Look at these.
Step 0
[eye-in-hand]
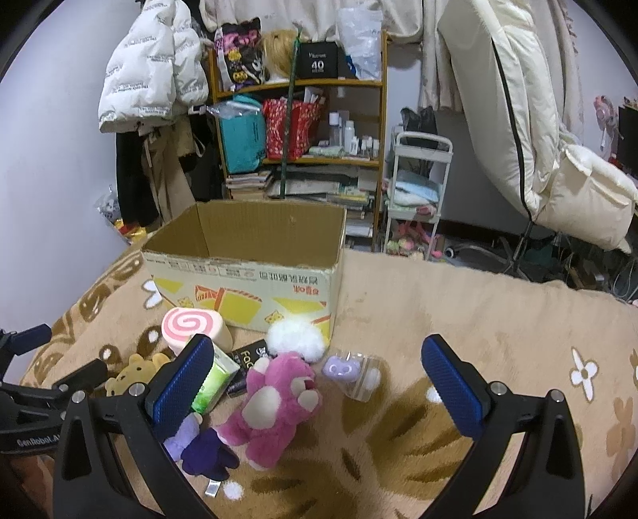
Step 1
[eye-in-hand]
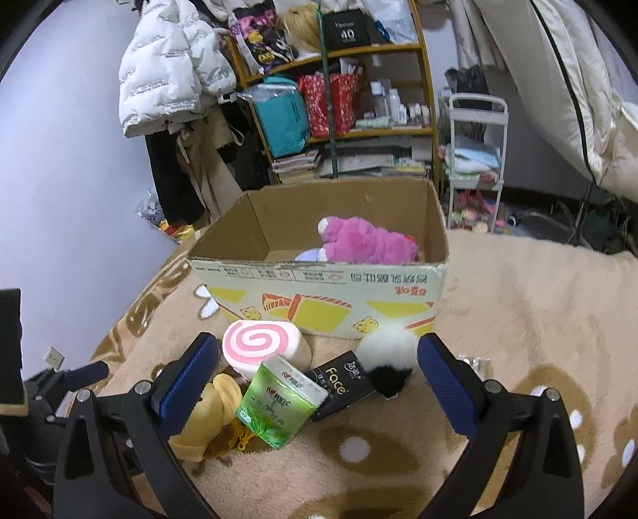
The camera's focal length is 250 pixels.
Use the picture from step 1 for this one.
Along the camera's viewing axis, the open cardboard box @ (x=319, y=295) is 21 centimeters out.
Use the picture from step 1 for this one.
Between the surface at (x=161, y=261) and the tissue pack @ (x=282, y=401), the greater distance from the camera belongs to the surface at (x=161, y=261).
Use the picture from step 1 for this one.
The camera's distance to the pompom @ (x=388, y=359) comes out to 19 centimeters.
